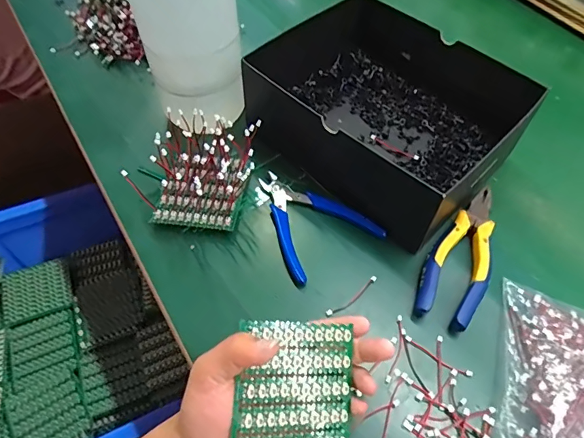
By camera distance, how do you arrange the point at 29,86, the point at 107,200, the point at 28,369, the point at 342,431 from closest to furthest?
the point at 342,431
the point at 107,200
the point at 28,369
the point at 29,86

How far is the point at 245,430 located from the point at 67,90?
0.457 m

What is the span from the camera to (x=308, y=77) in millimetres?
527

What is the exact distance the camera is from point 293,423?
0.947 ft

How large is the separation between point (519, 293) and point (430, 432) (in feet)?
0.487

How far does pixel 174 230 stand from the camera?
424mm

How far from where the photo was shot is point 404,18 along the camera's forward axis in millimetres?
487

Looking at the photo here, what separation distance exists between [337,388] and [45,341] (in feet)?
1.559

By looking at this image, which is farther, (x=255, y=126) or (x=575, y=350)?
(x=255, y=126)

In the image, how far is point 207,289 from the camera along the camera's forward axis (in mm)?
403

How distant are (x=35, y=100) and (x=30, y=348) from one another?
704 millimetres

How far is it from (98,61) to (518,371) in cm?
57.6

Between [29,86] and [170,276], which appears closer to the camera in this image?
[170,276]

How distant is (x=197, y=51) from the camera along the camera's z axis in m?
0.419

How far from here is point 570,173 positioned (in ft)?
2.635

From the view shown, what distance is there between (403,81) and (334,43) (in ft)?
0.310

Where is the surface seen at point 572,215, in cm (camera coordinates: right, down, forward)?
(53.6, -0.7, 82.3)

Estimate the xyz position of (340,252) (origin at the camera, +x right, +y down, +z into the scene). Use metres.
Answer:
(0.046, 0.032, 0.413)

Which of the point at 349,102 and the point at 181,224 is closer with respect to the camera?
the point at 181,224

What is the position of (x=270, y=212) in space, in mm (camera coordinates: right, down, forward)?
(-21, -6, 435)

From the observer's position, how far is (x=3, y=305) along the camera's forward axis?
65.8 centimetres

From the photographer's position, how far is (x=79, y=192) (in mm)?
694

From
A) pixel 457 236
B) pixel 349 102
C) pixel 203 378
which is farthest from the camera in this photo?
pixel 349 102
